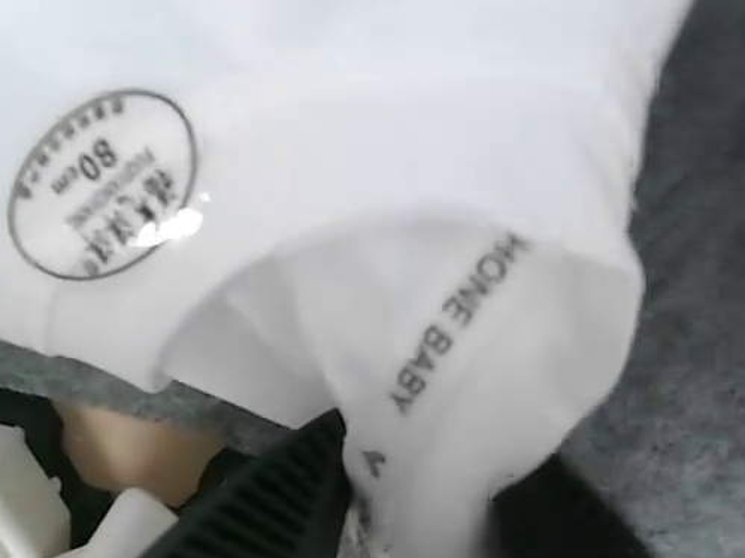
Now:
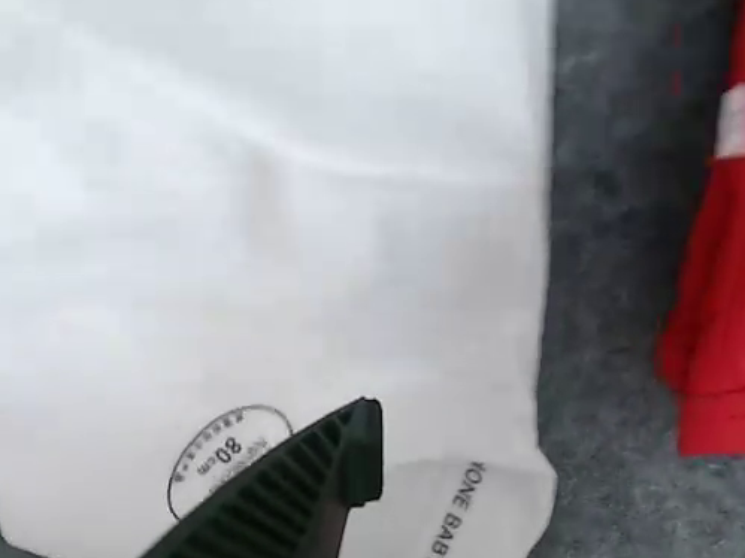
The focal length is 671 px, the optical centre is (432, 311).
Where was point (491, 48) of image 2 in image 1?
out of view
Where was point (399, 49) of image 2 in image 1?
out of view
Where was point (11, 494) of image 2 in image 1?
out of view
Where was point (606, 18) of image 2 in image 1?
out of view
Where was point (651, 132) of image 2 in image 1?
out of view
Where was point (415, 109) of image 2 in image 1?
out of view
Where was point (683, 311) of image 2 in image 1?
out of view
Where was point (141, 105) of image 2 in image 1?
out of view
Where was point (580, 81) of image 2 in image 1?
out of view
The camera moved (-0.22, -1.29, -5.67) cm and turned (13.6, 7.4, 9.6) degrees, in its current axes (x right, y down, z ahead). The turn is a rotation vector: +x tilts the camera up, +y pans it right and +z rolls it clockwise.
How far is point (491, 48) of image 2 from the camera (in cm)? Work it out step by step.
Match in image 1: out of view, so can't triangulate
Depth ≈ 16.4 cm
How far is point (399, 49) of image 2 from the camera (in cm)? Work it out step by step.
Match in image 1: out of view, so can't triangulate
Depth ≈ 16.1 cm
